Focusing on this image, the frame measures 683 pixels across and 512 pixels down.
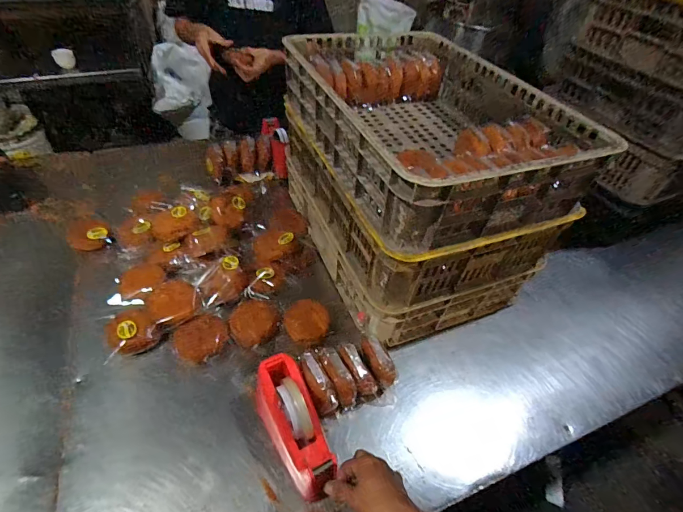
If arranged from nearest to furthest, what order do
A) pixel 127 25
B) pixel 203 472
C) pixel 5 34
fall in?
1. pixel 203 472
2. pixel 5 34
3. pixel 127 25

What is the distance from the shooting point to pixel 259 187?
3.586ft

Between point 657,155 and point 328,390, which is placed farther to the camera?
point 657,155

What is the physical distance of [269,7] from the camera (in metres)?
1.151

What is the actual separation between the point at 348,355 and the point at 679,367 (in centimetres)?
69.2

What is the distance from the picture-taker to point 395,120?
86.6cm

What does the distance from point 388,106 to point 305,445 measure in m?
0.764

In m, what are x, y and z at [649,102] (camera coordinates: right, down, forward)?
(0.685, -0.342, 0.807)

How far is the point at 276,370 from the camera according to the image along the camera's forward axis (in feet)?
1.895

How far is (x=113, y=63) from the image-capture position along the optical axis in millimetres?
2137

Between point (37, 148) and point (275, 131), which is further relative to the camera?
point (37, 148)

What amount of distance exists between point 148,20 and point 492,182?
257.4cm

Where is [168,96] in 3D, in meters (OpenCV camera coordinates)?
(-0.965, -0.888, 2.020)

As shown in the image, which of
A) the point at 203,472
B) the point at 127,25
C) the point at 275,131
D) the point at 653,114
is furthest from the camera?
the point at 127,25

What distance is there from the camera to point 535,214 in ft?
1.978

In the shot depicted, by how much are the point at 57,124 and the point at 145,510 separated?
7.702ft

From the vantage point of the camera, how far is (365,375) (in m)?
0.615

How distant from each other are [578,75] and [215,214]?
102.2 centimetres

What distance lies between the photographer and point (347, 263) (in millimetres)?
723

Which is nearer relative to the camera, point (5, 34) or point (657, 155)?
point (657, 155)

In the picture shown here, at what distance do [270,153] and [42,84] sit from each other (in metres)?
1.791

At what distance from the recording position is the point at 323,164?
72.2 centimetres

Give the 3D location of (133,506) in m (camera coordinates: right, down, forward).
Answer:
(-0.302, 0.363, 0.527)
